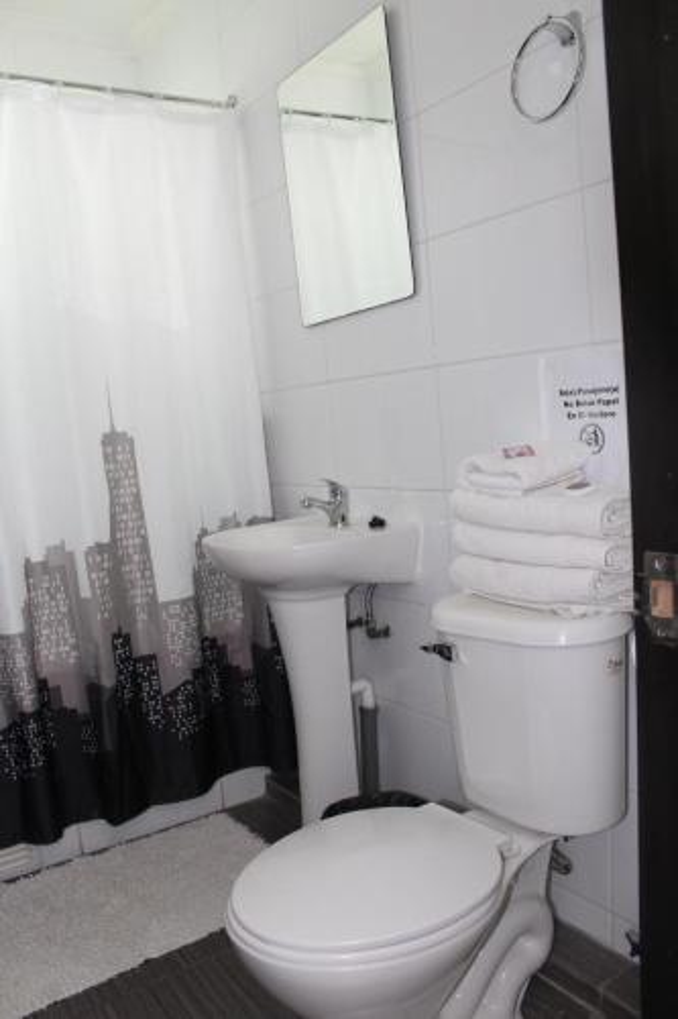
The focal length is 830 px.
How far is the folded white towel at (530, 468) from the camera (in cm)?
144.7
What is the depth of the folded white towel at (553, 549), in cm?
134.2
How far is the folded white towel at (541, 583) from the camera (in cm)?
133.2
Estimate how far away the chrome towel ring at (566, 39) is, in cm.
138.6
